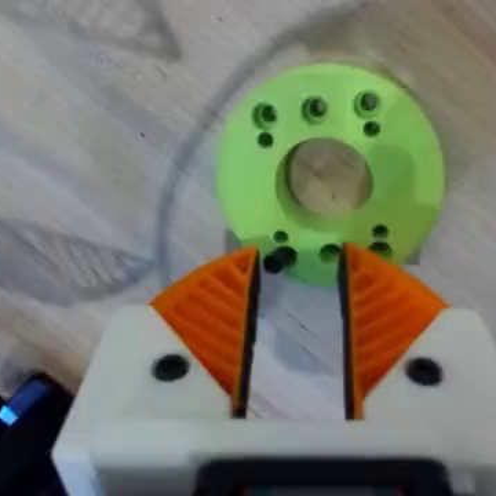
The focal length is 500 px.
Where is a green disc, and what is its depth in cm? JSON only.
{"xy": [327, 101], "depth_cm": 18.5}
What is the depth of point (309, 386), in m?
0.257
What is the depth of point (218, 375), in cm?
14.9
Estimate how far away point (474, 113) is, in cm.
19.3
